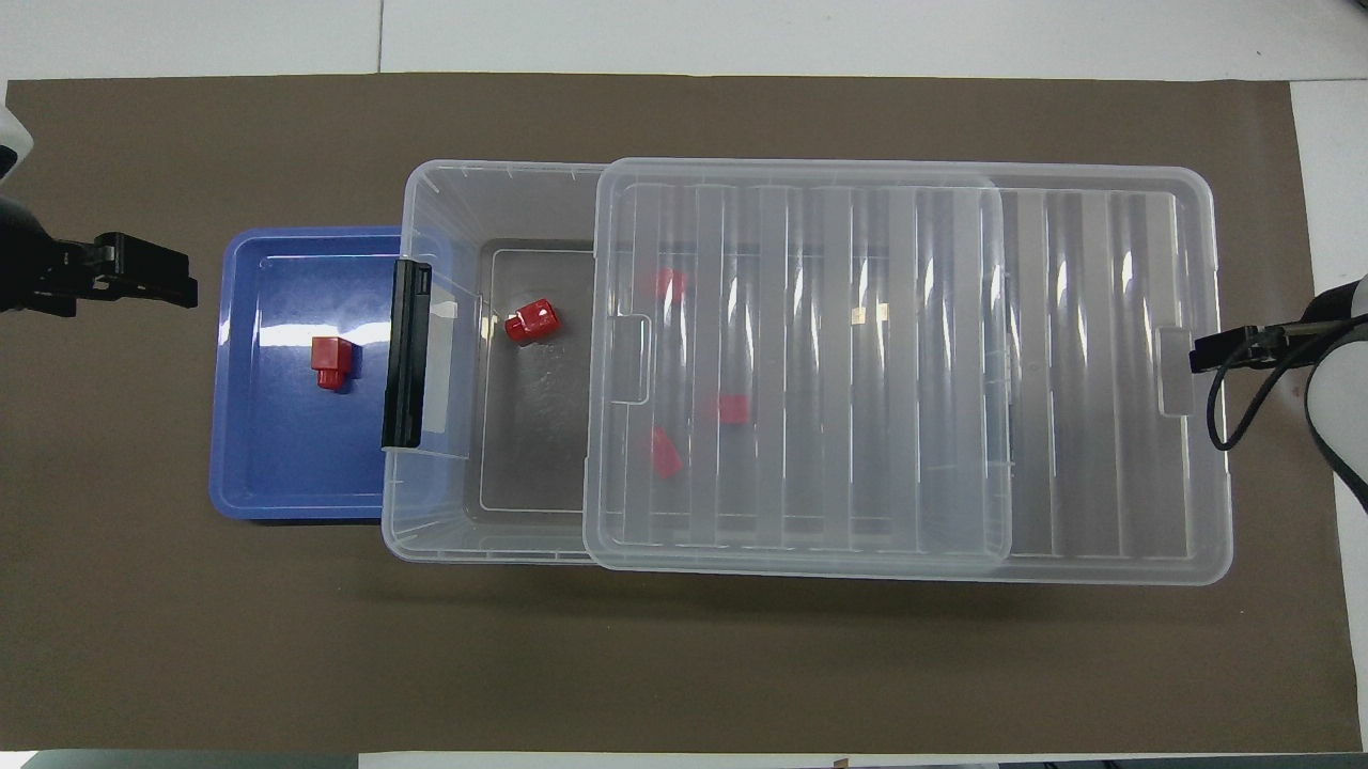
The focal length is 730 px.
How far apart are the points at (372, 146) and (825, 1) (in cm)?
58.6
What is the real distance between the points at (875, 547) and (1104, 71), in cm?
67.7
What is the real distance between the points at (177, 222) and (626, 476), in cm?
65.9
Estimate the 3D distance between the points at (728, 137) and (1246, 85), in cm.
63.5
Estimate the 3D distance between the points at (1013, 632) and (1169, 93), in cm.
67.7
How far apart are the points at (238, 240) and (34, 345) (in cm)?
28.4
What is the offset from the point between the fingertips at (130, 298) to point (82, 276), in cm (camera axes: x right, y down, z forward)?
4.1, -0.3, -9.4
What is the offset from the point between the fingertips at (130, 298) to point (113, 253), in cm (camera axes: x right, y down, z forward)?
6.4, -1.5, -9.9
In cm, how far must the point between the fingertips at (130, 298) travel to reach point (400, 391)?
21.4
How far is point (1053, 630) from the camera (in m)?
0.821
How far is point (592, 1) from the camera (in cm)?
91.5
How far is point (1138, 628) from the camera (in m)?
0.825
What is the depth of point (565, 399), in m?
0.852
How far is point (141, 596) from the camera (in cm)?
82.9
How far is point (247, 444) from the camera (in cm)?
84.3
